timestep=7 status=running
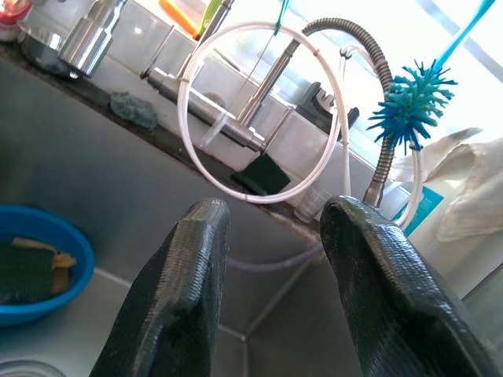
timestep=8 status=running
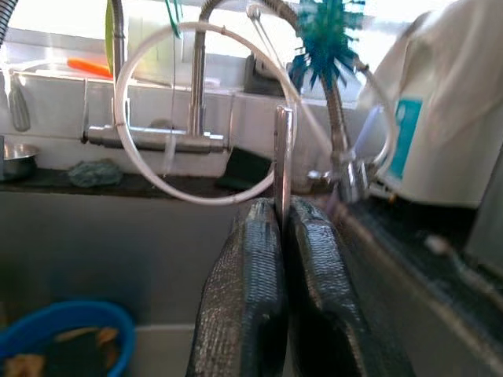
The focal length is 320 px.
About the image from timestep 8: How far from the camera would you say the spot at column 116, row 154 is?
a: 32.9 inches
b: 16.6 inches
b
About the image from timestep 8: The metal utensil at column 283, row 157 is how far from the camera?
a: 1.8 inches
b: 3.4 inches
b
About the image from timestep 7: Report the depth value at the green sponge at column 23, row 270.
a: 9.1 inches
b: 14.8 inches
b
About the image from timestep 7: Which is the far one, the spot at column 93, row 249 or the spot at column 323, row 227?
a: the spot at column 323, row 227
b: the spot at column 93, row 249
b
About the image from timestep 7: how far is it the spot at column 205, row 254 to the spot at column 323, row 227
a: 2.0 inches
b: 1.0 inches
a
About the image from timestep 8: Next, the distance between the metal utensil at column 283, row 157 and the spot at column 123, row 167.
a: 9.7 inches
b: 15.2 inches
b
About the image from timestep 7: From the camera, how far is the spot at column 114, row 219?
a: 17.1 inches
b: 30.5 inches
a
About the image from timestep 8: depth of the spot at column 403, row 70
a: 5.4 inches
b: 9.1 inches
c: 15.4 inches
c
